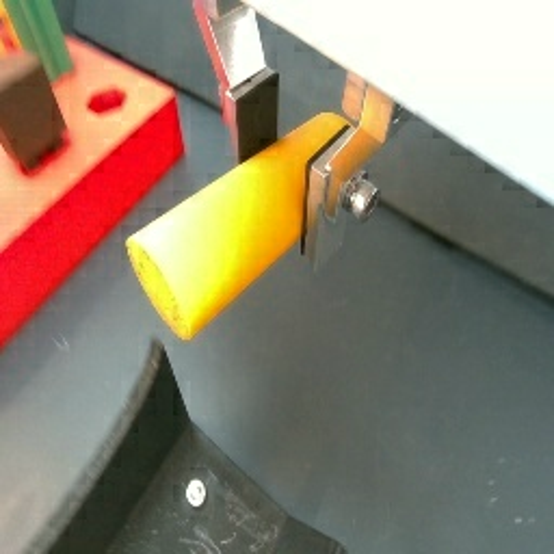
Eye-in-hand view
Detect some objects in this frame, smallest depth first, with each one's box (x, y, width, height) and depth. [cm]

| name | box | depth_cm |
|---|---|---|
| black plastic tray | [37, 342, 309, 212] | 18.7 |
| brown block | [0, 52, 65, 119] | 23.0 |
| red block with holes | [0, 39, 184, 307] | 27.7 |

